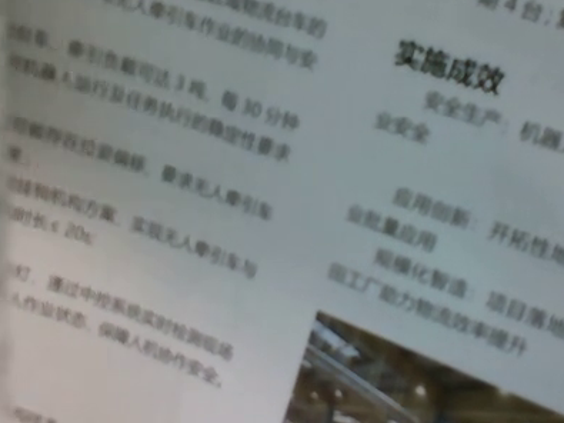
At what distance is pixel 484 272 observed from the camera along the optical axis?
13.5cm

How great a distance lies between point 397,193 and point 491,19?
0.030 metres

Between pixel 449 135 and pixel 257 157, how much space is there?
0.107ft

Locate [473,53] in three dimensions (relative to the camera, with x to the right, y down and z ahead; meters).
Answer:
(0.029, -0.024, 0.130)

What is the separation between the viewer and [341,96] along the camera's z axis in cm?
13.8

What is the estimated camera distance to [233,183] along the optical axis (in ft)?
0.487

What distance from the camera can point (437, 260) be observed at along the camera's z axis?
0.449ft

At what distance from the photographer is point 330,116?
0.140m

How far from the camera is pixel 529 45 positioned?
0.415 ft

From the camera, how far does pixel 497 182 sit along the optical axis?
5.18 inches

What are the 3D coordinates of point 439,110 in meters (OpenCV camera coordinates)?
(0.024, -0.016, 0.133)

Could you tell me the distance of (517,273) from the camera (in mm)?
133

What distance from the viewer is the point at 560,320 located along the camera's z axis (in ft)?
0.431

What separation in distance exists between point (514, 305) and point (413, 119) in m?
0.033

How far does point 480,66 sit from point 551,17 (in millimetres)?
12

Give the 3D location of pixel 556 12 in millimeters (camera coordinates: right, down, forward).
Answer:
(40, -29, 124)
